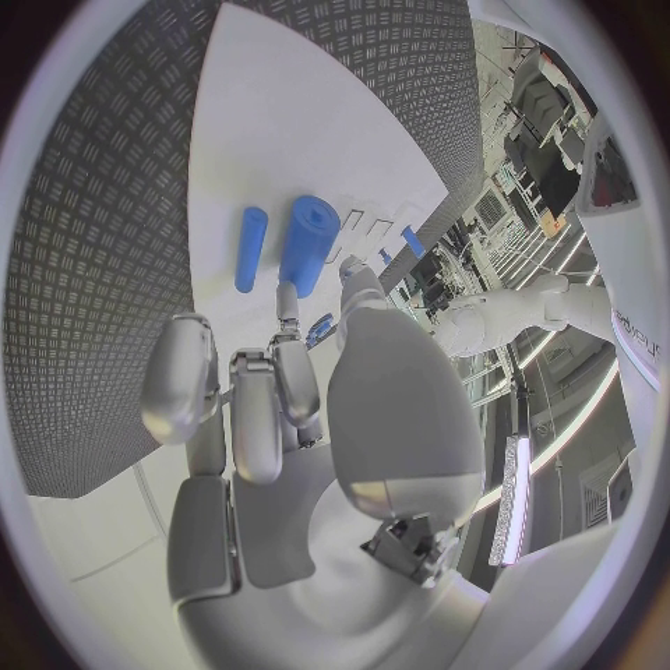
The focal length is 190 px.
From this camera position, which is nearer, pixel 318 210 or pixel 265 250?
pixel 318 210

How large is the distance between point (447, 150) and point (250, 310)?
27.4 centimetres

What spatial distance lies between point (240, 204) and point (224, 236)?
0.02 meters

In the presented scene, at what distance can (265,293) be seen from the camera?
175 millimetres

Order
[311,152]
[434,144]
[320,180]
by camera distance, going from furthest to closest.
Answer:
1. [434,144]
2. [320,180]
3. [311,152]

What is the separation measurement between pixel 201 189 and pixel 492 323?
48.3cm

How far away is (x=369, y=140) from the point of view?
10.1 cm

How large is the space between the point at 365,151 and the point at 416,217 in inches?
7.83

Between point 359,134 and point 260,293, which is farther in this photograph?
point 260,293

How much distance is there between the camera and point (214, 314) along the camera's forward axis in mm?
142

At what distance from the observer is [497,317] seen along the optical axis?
312 millimetres

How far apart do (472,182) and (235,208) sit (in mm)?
501

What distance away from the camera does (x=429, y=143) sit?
135 millimetres

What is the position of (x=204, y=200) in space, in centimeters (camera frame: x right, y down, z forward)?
(-6.0, -5.2, 7.0)

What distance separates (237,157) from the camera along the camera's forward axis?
6.6 centimetres

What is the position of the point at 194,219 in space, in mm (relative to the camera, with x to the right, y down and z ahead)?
(-68, -47, 74)

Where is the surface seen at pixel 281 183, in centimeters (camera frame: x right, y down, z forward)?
(-2.8, -7.0, 9.3)

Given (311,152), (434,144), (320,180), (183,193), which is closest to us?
(183,193)

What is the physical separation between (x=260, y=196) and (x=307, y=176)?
0.03 m

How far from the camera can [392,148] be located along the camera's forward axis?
0.12 metres

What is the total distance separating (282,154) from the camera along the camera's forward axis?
0.258 feet

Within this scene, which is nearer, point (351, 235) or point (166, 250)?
point (166, 250)

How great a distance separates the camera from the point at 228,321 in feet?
0.54
